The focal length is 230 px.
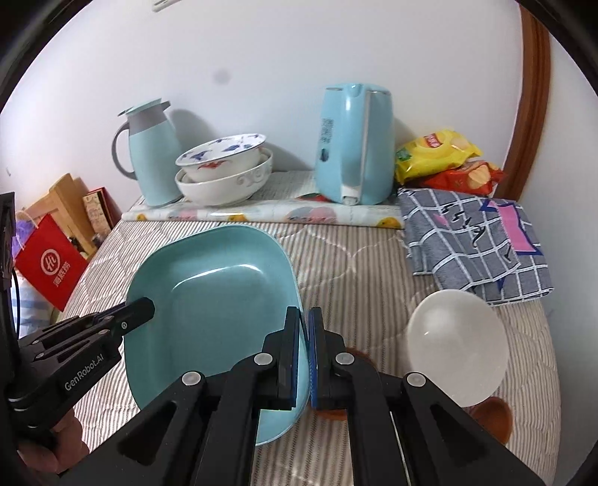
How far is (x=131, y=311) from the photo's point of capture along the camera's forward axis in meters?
0.13

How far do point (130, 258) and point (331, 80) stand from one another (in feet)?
1.70

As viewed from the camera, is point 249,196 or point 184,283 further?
point 249,196

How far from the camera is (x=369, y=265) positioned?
0.31 m

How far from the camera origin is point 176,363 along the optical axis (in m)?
0.15

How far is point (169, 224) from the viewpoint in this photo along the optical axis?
0.40m

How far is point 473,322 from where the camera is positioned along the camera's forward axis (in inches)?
7.70

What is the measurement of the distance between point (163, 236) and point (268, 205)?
21.5 cm

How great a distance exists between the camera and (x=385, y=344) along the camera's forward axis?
231 millimetres

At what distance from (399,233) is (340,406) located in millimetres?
328

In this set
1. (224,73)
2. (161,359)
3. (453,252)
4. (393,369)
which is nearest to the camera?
(161,359)

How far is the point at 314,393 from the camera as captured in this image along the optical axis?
0.07m

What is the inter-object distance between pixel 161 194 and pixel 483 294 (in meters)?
0.62

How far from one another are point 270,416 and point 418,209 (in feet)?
0.96

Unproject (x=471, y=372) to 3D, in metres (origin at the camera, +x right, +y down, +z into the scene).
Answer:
(0.193, 0.134, 0.186)

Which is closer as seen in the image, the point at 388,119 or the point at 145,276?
the point at 145,276

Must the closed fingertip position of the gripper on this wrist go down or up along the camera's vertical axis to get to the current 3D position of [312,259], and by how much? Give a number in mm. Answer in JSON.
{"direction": "up", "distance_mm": 30}

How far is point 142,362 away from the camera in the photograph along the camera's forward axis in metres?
0.13

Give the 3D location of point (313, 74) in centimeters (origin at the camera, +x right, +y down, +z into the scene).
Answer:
(1.8, -35.3, 34.9)

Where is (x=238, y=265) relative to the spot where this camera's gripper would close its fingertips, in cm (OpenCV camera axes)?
(-5.6, -2.8, 6.1)

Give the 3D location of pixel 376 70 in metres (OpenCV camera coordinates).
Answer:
(0.142, -0.358, 0.324)

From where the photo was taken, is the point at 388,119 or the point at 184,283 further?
the point at 388,119

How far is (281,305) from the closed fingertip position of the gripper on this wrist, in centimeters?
4.5

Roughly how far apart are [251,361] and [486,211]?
376mm

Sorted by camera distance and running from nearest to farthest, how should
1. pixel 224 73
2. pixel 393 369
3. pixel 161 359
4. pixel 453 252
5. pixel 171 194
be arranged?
1. pixel 161 359
2. pixel 393 369
3. pixel 453 252
4. pixel 224 73
5. pixel 171 194

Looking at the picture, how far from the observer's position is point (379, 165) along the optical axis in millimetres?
330

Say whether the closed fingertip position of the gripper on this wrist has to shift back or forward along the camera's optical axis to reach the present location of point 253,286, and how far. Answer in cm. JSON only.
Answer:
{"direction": "forward", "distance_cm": 5.1}
